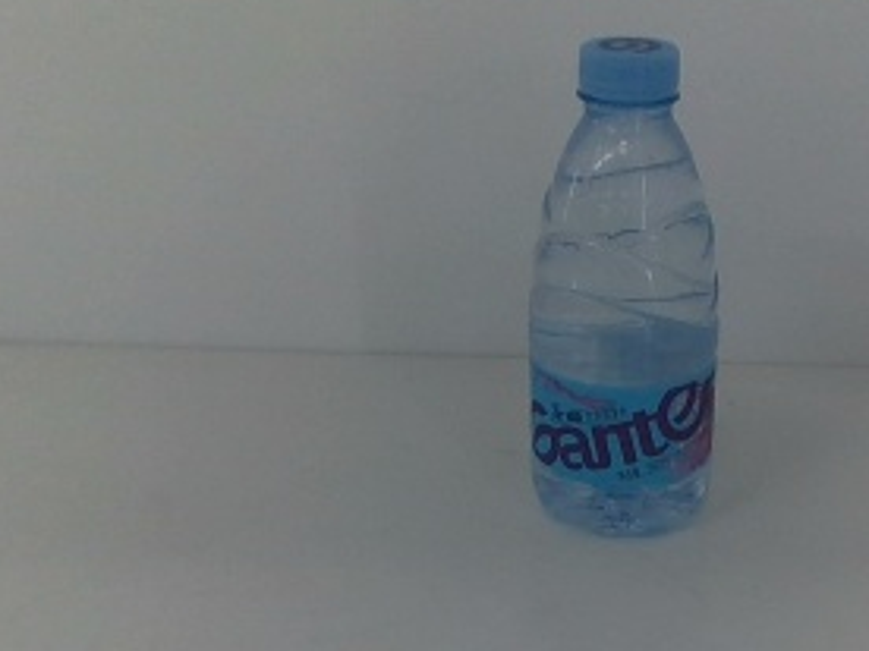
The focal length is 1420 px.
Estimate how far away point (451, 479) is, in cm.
54.9
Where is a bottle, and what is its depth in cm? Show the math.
Location: (624, 297)
Edges: (623, 39), (623, 533)
Size in the image = 533 - 39 = 494 px
True size ≈ 16.9 cm
Depth = focal length × true size / size in the image = 1420 × 16.9 / 494 = 48.6 cm
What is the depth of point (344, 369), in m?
0.642
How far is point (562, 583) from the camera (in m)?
0.486
